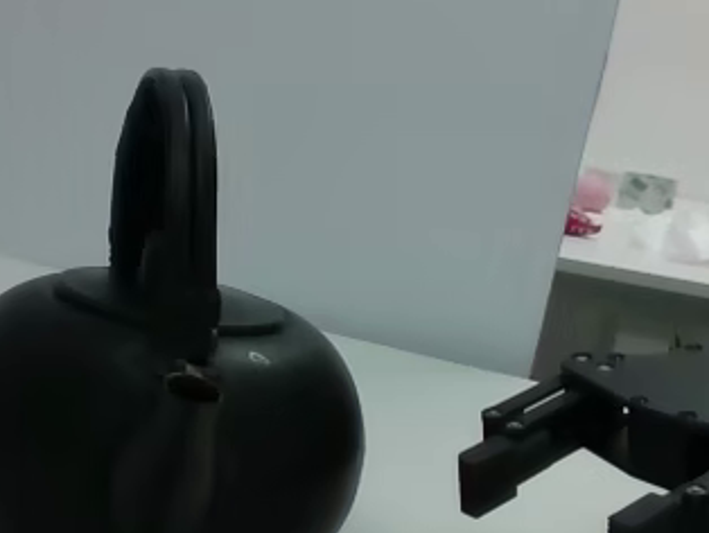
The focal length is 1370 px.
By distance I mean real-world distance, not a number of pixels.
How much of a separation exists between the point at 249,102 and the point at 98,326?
0.452m

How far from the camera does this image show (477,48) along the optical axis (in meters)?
0.788

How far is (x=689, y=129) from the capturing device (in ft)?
7.876

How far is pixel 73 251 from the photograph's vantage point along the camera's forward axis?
849 mm

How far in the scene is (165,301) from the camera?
14.77 inches

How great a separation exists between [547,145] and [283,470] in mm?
448

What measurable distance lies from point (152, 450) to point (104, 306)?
0.051 m

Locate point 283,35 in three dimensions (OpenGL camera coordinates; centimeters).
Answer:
(-4.2, 13.4, -80.5)

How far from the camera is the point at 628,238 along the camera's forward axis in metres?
1.967

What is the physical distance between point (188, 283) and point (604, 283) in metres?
1.491

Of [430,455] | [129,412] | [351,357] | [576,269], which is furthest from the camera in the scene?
[576,269]

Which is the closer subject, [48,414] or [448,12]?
[48,414]

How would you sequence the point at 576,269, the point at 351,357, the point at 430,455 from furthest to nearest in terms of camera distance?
1. the point at 576,269
2. the point at 351,357
3. the point at 430,455

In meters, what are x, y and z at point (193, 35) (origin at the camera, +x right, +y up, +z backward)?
(-0.095, 0.136, -0.814)

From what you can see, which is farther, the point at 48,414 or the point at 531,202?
the point at 531,202

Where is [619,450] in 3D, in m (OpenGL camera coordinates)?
(0.070, -0.049, -0.373)

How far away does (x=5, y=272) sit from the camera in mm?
813

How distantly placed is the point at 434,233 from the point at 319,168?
3.06 inches

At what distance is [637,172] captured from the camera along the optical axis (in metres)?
2.404

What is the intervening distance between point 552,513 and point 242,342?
0.221m

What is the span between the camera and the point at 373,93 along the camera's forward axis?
0.801m

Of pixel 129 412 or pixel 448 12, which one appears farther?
pixel 448 12

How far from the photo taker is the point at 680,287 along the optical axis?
1.706 metres
